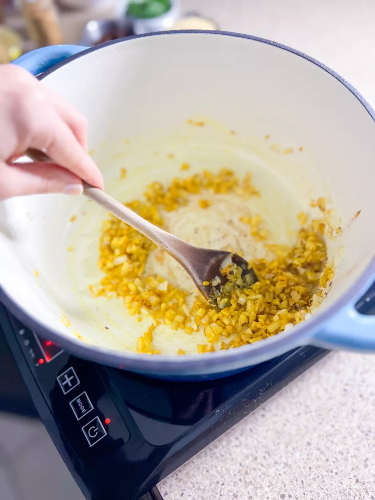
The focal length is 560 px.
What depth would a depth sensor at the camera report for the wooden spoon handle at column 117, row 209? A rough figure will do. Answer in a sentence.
The estimated depth of the wooden spoon handle at column 117, row 209 from the camera is 42 cm.
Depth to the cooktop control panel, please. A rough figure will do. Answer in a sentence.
In this image, the depth of the cooktop control panel is roughly 41 cm.
